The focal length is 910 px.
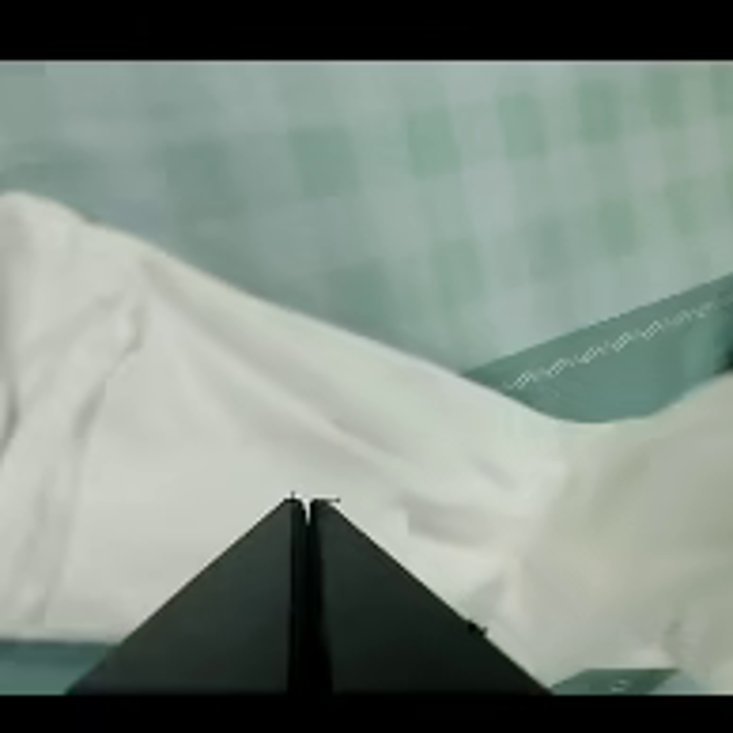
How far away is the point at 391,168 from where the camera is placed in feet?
1.660

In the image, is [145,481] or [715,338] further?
[715,338]

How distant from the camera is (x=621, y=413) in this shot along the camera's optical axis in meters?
0.630

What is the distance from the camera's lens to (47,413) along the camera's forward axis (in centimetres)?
39.2

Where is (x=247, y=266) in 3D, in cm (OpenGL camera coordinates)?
(-5.9, 5.0, -45.1)

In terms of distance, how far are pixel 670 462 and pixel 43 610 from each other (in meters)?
0.448

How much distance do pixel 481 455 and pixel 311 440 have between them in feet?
0.406

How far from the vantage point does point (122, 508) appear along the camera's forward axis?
414mm

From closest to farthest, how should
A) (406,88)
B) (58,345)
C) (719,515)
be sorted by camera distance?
1. (58,345)
2. (406,88)
3. (719,515)

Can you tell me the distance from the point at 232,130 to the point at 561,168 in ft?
0.791

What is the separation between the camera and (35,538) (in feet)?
1.278

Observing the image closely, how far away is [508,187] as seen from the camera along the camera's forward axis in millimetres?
563

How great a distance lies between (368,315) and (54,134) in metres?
0.189

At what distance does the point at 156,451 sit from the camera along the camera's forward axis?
1.391ft

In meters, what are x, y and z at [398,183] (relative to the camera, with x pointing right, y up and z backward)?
(0.018, 0.102, -0.510)

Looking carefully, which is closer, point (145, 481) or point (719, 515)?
point (145, 481)

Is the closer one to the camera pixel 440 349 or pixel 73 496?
pixel 73 496

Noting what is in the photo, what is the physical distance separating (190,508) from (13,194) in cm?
16.5

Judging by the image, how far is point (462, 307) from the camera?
0.541 metres

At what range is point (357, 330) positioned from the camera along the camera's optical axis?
19.43 inches

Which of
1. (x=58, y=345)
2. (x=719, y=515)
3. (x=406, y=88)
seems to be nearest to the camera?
(x=58, y=345)

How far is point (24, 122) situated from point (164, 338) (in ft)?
0.368

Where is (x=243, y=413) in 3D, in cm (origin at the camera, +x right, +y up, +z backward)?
(-6.1, -2.4, -45.2)
